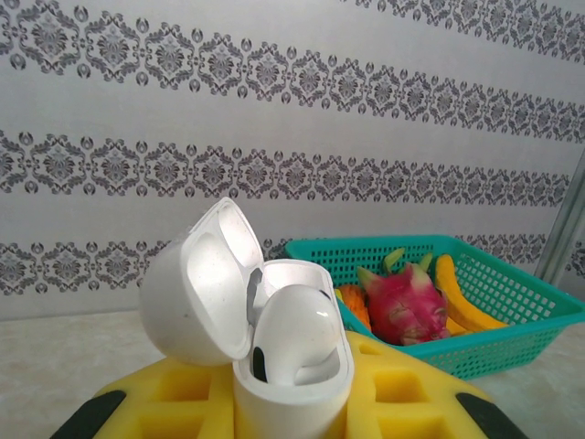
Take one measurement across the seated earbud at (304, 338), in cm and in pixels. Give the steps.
True span ≈ 1.4 cm
Edge pixels: (257, 325), (335, 348)
Span in pixels = √((335 − 257)² + (348 − 325)²) = 81 px
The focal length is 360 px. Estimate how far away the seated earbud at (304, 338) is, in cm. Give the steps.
Depth = focal length × true span ÷ span in pixels = 360 × 1.4 ÷ 81 = 6.2 cm
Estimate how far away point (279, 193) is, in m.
0.53
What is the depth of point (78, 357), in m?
0.41
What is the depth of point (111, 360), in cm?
41.2
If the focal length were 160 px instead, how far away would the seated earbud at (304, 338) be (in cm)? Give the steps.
Depth = focal length × true span ÷ span in pixels = 160 × 1.4 ÷ 81 = 2.8 cm
